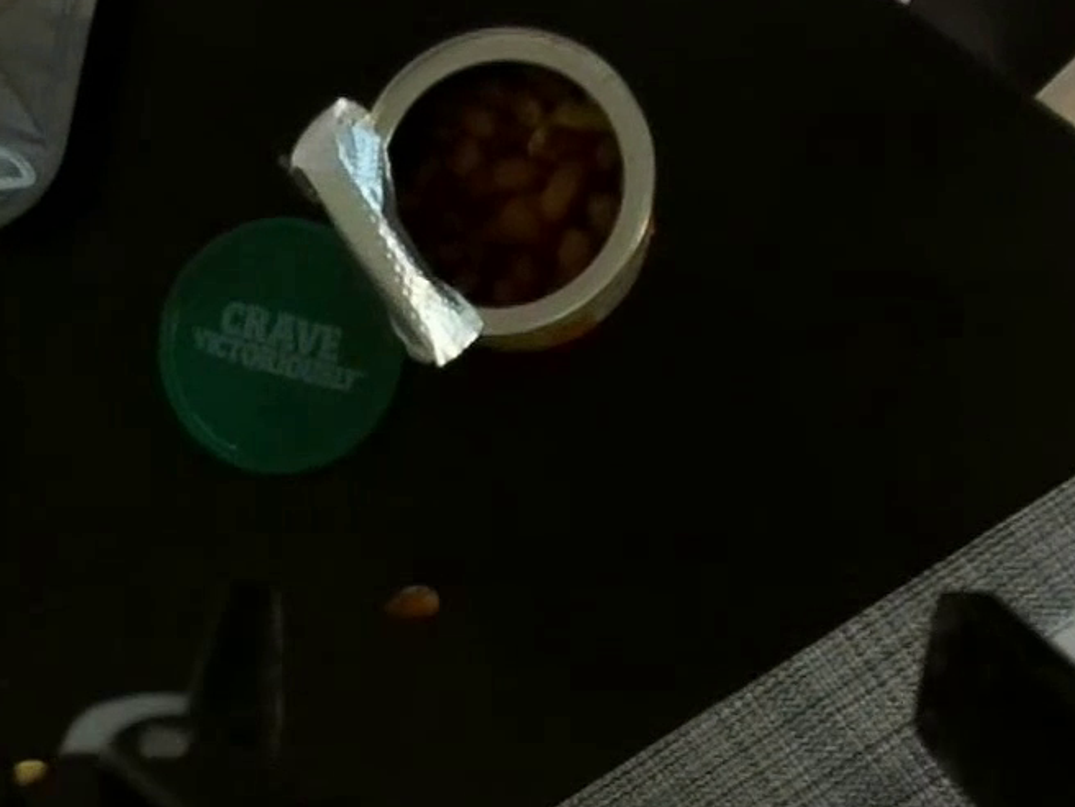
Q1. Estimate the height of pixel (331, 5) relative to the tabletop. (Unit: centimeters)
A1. 0.0 cm

